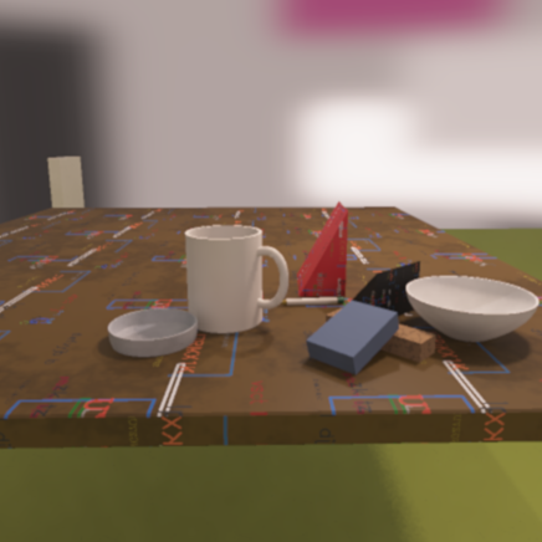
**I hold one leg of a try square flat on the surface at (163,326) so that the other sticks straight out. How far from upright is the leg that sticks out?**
2 deg

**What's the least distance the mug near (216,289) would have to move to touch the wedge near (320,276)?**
8.4 cm

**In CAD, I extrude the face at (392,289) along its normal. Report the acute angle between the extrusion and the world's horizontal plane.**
0 deg

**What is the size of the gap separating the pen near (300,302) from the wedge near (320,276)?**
2.5 cm

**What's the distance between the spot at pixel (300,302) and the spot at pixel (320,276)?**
5.6 cm

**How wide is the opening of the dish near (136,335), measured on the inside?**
9.0 cm

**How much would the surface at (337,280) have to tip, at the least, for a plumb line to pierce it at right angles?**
90 deg

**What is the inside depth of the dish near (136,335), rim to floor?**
1.5 cm

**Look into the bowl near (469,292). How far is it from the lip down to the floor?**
4.3 cm

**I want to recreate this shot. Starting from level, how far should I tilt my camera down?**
15 deg

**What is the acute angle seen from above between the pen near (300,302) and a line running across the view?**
6 deg

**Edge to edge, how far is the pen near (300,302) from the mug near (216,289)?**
2.9 cm

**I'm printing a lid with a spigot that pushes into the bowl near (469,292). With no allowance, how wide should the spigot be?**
13.2 cm

